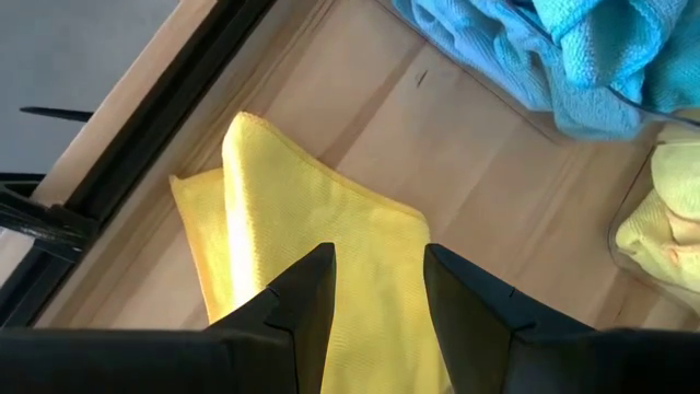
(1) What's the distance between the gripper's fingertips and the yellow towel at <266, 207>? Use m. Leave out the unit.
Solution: 0.116
